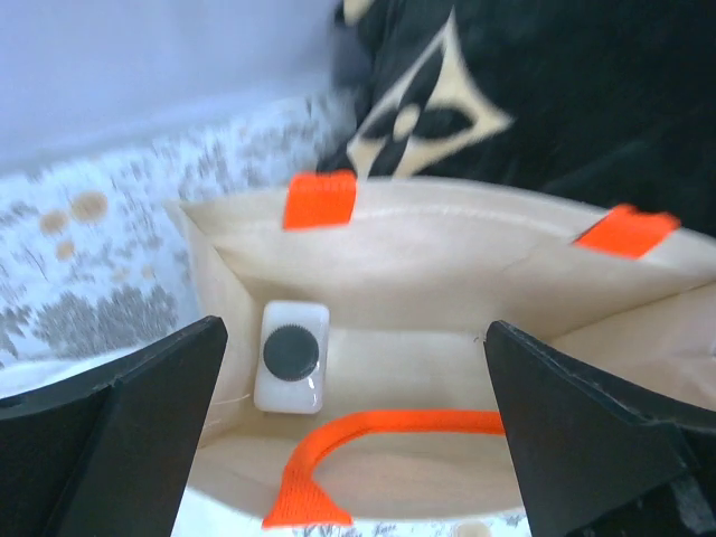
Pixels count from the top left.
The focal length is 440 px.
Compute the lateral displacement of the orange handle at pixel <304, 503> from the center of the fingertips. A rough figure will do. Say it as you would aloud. Left by two centimetres
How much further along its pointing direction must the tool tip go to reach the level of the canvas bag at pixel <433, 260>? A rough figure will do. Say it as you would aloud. Twelve centimetres
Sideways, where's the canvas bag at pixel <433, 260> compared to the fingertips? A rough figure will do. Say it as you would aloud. Right by five centimetres
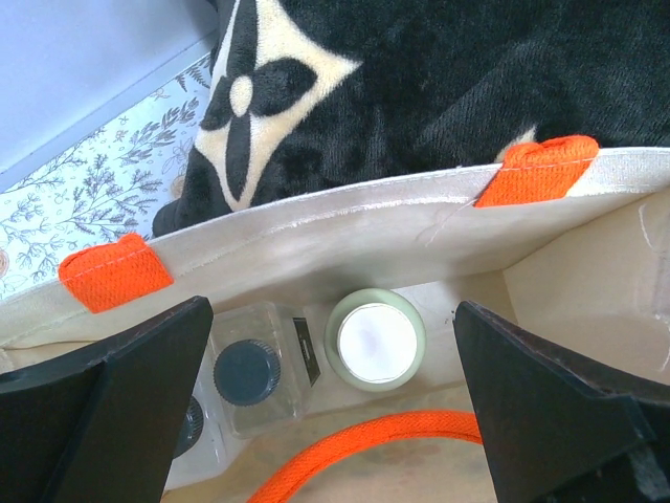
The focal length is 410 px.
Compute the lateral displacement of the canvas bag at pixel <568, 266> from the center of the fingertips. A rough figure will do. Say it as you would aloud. Right by sixteen centimetres
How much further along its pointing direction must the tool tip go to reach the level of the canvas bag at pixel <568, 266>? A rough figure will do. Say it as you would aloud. Nine centimetres
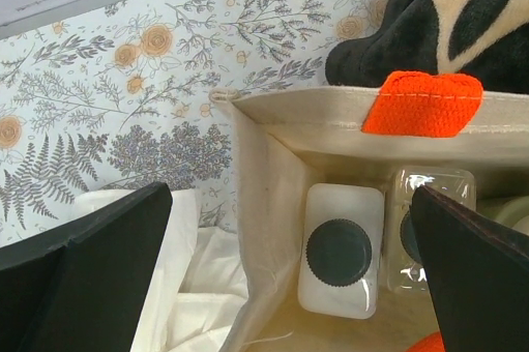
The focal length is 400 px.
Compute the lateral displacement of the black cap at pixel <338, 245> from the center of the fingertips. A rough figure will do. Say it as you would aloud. Right by three centimetres
